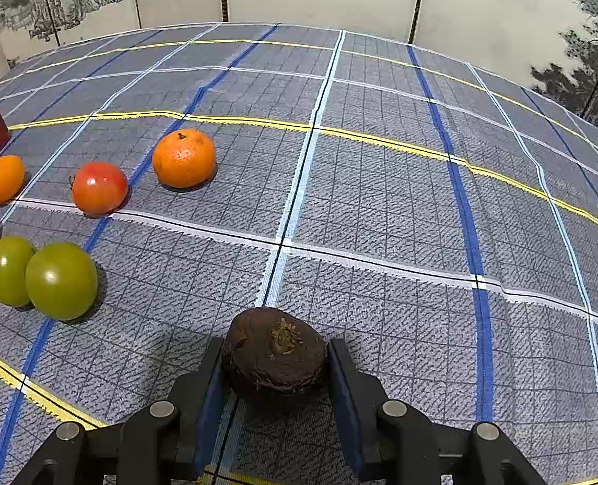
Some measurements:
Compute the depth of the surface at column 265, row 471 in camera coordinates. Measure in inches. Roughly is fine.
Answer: 4
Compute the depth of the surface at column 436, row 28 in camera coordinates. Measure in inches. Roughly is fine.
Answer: 24
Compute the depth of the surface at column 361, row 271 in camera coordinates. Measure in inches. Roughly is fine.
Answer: 6
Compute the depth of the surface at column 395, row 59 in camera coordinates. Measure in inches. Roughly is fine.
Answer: 14
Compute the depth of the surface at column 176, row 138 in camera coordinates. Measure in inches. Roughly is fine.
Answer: 7
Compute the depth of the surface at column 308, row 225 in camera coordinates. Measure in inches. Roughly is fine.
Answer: 7
